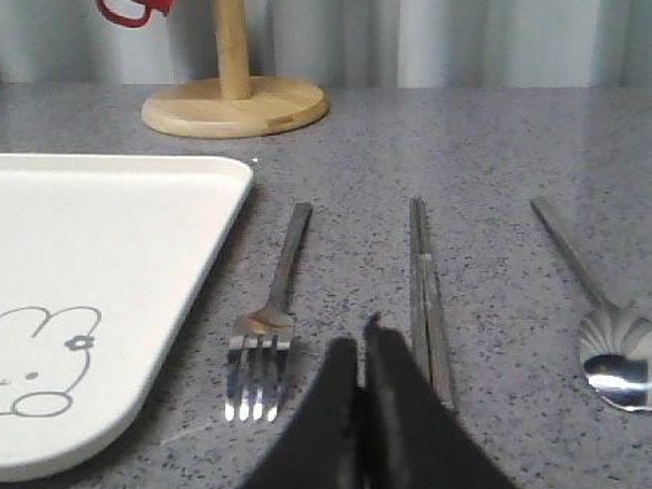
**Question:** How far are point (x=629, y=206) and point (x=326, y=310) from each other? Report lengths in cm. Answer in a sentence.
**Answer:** From point (x=629, y=206) to point (x=326, y=310) it is 20.0 centimeters.

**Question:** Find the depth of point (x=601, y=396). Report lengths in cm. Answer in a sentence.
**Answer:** The z-distance from the camera to point (x=601, y=396) is 26.5 centimeters.

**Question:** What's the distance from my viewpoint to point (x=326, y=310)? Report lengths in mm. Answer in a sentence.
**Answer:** From the viewpoint of this photo, point (x=326, y=310) is 322 millimeters away.

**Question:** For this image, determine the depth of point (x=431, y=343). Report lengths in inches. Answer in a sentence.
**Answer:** From the lens, point (x=431, y=343) is about 11.6 inches away.

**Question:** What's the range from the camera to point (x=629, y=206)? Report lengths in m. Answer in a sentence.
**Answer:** Point (x=629, y=206) lies at roughly 0.409 meters from the camera.

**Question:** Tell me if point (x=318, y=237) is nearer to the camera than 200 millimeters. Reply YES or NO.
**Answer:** NO.

